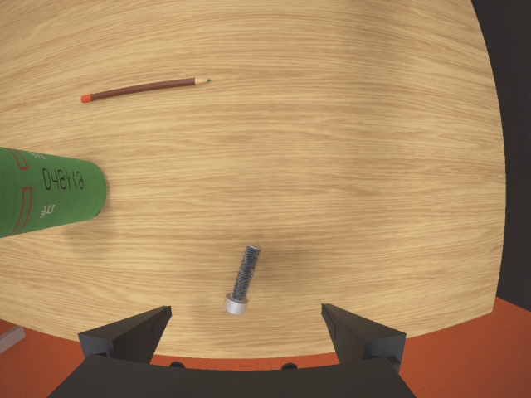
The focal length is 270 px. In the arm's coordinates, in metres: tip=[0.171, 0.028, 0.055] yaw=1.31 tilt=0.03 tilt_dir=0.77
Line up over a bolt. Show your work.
Bolt: pixel (242, 282)
Spot straight below the gripper: (247, 275)
Gap right in the image ≈ -0.004 m
Gap up in the image ≈ -0.006 m
Image right, in the arm's axes = (cos(yaw), sin(yaw)) = (cos(1.31), sin(1.31)) = (0.258, 0.966)
Image up, in the arm's axes = (-sin(yaw), cos(yaw)) = (-0.966, 0.258)
Move = gap right × image right + gap up × image up = -0.004 × (0.258, 0.966) + (-0.006) × (-0.966, 0.258) = (0.005, -0.005) m
Target = tip + move = (0.171, 0.028) + (0.005, -0.005) = (0.176, 0.023) m
Distance to move = √(0.005² + (-0.005)²) = 0.007 m
Lined up before the move (within 0.02 m)? 0.007 < 0.02, so yes
